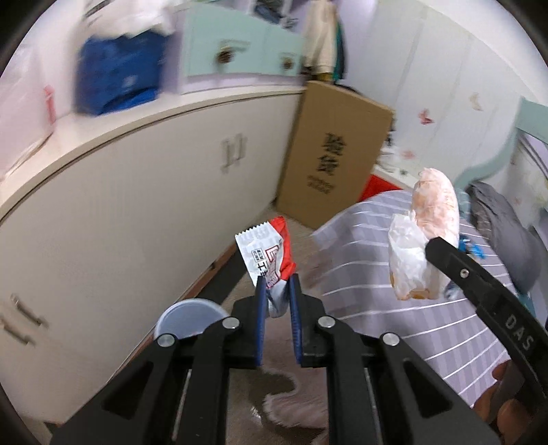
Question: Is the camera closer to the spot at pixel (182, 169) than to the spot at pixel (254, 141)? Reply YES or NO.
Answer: YES.

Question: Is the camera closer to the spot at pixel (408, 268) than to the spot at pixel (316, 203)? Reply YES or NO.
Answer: YES.

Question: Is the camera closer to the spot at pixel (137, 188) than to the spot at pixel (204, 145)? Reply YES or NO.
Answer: YES.

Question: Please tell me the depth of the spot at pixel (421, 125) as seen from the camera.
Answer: 117.3 centimetres.

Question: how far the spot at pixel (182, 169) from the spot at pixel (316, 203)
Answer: 85.7 centimetres.

